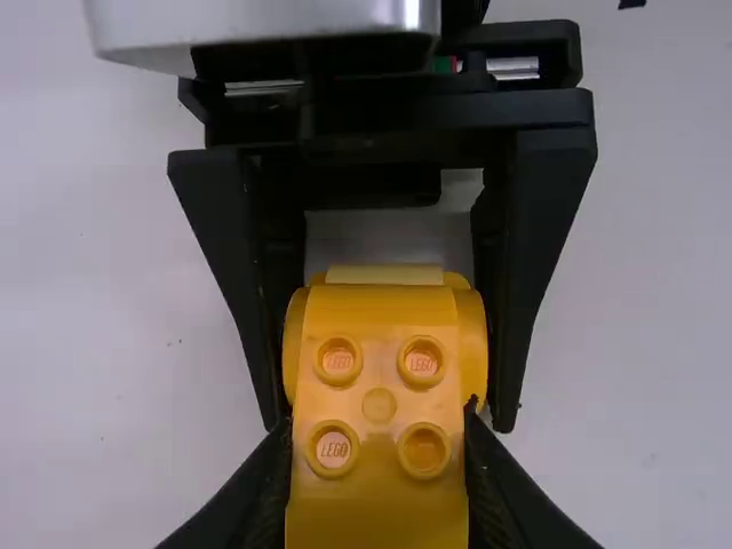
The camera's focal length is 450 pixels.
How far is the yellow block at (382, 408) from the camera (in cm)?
8.6
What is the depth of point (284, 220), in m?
0.125
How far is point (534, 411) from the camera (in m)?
0.138
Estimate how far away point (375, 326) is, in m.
0.092
